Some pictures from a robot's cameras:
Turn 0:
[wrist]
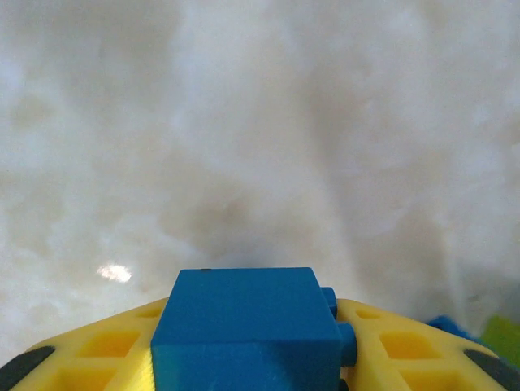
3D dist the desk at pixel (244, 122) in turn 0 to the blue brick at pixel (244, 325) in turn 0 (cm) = 6.6
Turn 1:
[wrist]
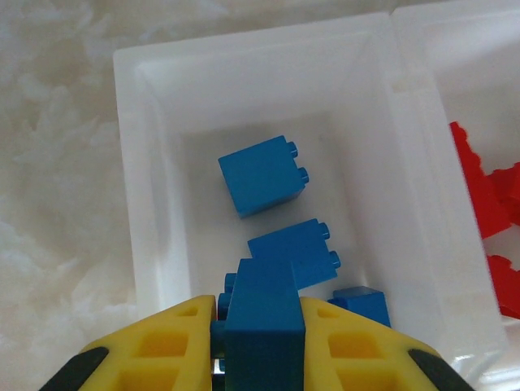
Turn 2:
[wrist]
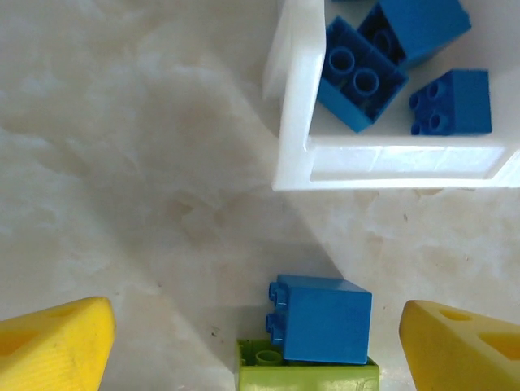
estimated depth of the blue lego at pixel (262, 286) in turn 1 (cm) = 9.1
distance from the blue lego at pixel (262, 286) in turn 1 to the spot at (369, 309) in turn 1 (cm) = 9.3
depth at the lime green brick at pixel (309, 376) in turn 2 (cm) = 13.9
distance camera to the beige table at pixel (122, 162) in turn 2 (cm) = 16.7
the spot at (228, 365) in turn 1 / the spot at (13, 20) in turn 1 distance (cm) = 27.6
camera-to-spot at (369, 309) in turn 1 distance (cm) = 15.9
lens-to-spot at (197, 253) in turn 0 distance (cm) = 11.5
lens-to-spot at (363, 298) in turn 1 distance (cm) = 16.0
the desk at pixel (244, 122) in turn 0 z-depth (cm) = 10.8
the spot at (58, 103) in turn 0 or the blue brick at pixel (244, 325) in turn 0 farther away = spot at (58, 103) in turn 0
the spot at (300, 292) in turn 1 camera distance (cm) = 19.0
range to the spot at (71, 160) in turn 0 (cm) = 10.4
